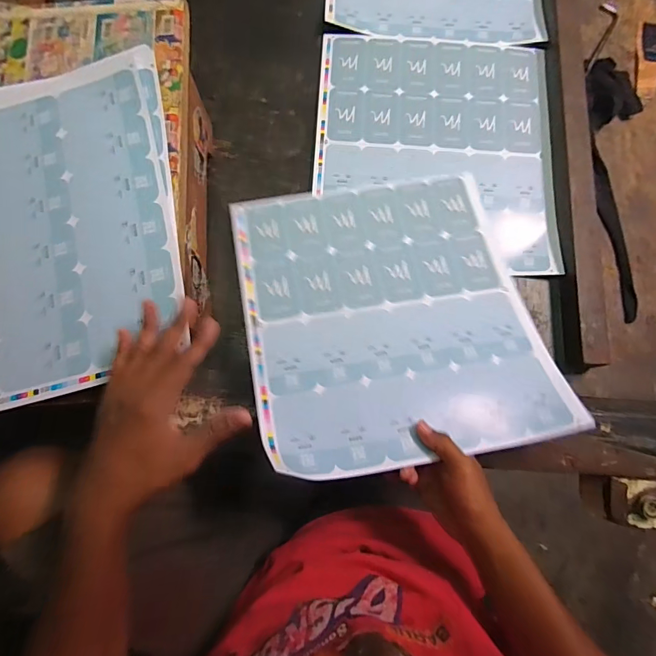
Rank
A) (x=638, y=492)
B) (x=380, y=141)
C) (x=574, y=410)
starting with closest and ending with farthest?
(x=574, y=410) → (x=638, y=492) → (x=380, y=141)

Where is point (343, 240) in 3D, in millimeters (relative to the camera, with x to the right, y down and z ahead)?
(21, -121, 571)

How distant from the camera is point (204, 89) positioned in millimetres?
646

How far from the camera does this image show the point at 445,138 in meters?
0.64

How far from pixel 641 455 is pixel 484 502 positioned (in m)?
0.27

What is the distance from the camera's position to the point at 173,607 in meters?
0.48

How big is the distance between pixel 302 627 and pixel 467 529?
184 mm

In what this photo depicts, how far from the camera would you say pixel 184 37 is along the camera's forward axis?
20.31 inches

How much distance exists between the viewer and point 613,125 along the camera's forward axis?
652mm

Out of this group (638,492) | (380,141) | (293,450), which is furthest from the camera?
(380,141)

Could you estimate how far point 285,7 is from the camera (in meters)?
0.68

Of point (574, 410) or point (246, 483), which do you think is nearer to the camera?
point (574, 410)

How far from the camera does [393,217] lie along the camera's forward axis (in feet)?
1.94

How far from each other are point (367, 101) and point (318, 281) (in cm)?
31.9

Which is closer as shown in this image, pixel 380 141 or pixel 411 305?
pixel 411 305

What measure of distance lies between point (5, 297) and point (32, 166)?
14.8 centimetres

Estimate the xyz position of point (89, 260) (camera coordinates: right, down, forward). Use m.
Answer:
(-0.248, -0.071, 0.429)

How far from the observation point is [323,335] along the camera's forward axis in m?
0.51

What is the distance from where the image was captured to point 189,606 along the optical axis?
494 millimetres

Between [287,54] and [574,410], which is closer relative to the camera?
[574,410]

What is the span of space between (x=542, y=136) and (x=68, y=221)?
2.186 feet

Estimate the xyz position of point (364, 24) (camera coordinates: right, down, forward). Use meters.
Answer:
(0.058, -0.491, 0.665)

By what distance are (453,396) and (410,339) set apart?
85 mm
